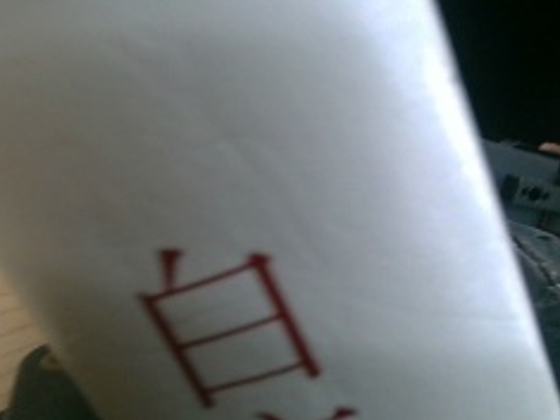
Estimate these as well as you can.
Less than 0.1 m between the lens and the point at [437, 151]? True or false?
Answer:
True.
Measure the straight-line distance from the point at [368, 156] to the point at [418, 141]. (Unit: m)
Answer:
0.007
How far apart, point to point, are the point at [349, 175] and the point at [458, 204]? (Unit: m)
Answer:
0.016
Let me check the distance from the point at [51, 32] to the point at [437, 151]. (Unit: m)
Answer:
0.042
